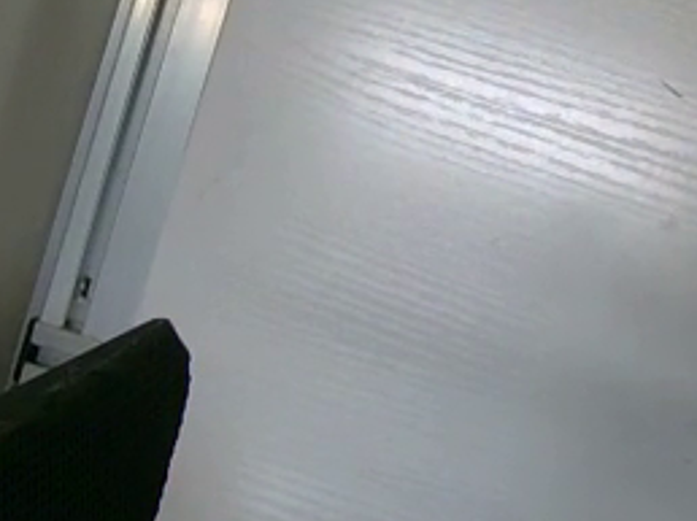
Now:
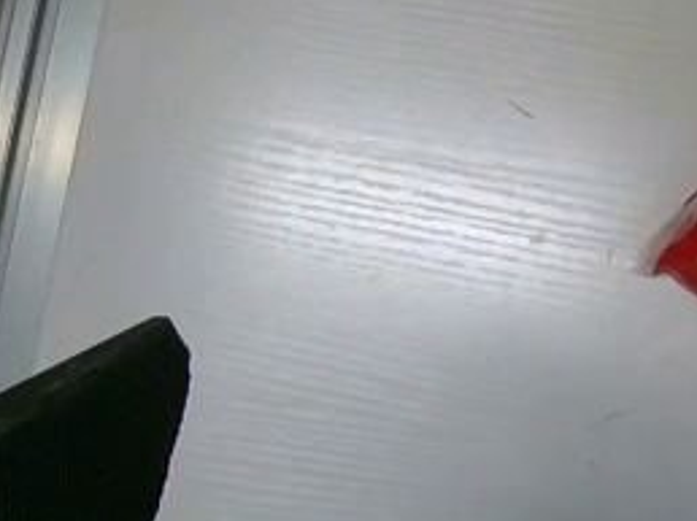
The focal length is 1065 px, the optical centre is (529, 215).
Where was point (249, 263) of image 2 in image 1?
[371, 207]
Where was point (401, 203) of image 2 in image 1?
[532, 168]
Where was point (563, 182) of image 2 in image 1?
out of view
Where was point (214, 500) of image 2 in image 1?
[307, 437]
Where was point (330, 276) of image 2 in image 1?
[450, 233]
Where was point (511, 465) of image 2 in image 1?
[606, 450]
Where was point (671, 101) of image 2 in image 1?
out of view
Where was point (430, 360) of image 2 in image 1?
[540, 332]
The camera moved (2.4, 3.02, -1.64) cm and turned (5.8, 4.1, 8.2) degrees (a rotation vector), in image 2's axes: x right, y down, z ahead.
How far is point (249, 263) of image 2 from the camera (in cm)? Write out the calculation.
In image 1: (371, 207)
Lens distortion: small
Corrected for the turn = (371, 207) rotated by (-5.8, -4.1, -8.2) degrees = (300, 344)
Parallax in y = 344 − 263 = 81 px
Pixels from centre = 344 − 215 = 129 px
Depth = (focal length × move down − pixels from centre × move ahead) / parallax = (1065 × 3.02 − 129 × (-1.64)) / 81 = (3216.3 − (-211.56)) / 81 = 3427.86 / 81 = 42.3 cm
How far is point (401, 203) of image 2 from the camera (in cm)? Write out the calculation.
In image 1: (532, 168)
Lens distortion: small
Corrected for the turn = (532, 168) rotated by (-5.8, -4.1, -8.2) degrees = (457, 281)
Parallax in y = 281 − 203 = 78 px
Pixels from centre = 281 − 215 = 66 px
Depth = (focal length × move down − pixels from centre × move ahead) / parallax = (1065 × 3.02 − 66 × (-1.64)) / 78 = (3216.3 − (-108.24)) / 78 = 3324.54 / 78 = 42.6 cm
